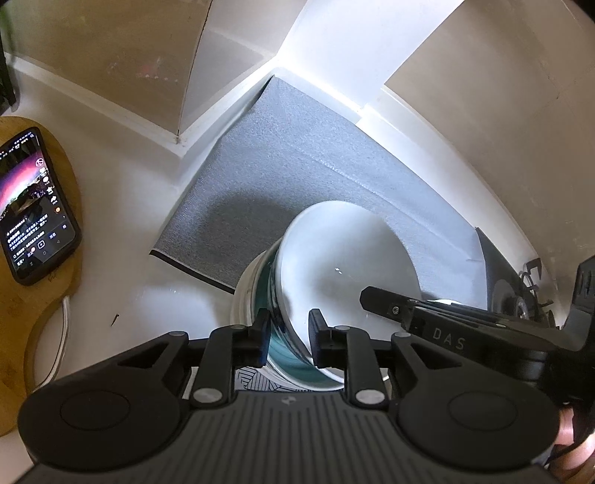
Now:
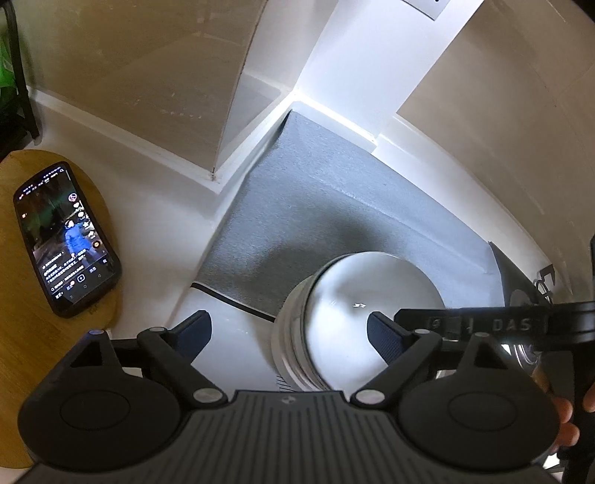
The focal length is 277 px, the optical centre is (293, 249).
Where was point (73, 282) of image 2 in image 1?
[33, 248]
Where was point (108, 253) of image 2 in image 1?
[68, 219]
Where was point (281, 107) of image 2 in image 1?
[260, 72]
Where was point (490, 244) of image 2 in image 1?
[476, 230]
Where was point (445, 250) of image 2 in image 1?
[429, 231]
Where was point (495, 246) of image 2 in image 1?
[482, 233]
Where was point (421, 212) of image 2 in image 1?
[406, 189]
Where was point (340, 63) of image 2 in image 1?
[329, 31]
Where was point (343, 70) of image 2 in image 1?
[332, 38]
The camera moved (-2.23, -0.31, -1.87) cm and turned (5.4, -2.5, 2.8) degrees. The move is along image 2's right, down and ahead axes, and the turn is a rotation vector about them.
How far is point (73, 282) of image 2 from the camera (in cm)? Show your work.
Match in image 1: (33, 248)
Lens distortion: too large to triangulate
Depth ≈ 18.7 cm
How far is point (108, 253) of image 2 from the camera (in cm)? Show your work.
Match in image 1: (68, 219)
Lens distortion: too large to triangulate
Depth ≈ 21.4 cm
